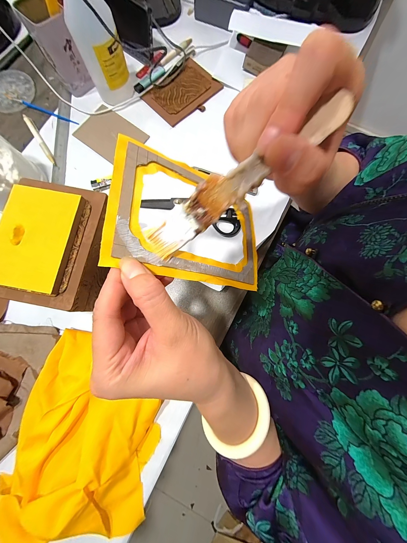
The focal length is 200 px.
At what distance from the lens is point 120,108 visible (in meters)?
0.44

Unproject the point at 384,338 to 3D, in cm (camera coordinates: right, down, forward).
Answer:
(13.8, 5.1, 15.3)

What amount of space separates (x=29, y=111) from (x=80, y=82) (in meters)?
0.13

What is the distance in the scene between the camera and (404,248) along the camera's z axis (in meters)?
0.17

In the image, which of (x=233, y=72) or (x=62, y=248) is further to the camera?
(x=233, y=72)

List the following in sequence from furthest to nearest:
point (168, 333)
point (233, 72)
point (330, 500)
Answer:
point (233, 72) > point (330, 500) > point (168, 333)

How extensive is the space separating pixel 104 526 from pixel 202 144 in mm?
698

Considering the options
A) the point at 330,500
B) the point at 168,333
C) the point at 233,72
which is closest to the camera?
the point at 168,333

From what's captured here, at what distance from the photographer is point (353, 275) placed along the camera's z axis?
0.627 ft

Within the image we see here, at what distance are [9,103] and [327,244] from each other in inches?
27.19

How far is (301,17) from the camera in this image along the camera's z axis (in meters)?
0.50

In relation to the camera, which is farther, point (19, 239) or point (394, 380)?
point (19, 239)

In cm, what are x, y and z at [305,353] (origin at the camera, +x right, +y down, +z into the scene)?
(10.2, 8.2, 19.9)

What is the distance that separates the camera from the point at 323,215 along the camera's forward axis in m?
0.27

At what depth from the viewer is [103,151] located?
0.42 m

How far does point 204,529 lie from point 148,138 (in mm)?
1460

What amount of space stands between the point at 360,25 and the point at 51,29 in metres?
0.70

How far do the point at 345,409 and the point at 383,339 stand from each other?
6.1 centimetres

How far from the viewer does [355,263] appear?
193 mm

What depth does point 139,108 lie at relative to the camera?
441 millimetres

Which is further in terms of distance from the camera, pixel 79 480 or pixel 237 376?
pixel 79 480

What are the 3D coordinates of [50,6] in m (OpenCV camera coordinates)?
(-0.254, -0.439, 0.330)

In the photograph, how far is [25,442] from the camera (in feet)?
0.95
